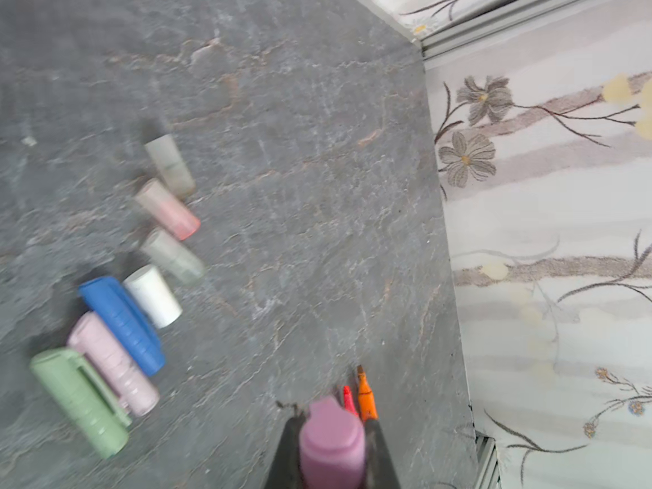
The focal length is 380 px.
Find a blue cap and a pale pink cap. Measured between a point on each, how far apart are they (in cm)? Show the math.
Blue cap: pixel (103, 292), depth ≈ 18.5 cm
Pale pink cap: pixel (91, 340), depth ≈ 17.9 cm
Difference across the image ≈ 2.0 cm
Depth difference = 18.5 - 17.9 = 0.6 cm
Total distance = sqrt(difference across the image^2 + depth difference^2) = sqrt(2.0^2 + 0.6^2) = 2.1 cm
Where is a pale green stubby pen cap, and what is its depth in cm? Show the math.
Location: (69, 377)
Edge pixels: (47, 350), (124, 445)
Size in pixels = sqrt((124 - 47)^2 + (445 - 350)^2) = 122 px
Physical size ≈ 5.7 cm
Distance from the camera = focal length * physical size / size in pixels = 380 * 5.7 / 122 = 17.8 cm
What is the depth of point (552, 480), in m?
0.694
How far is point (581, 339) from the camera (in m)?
0.646
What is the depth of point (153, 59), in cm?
23.4
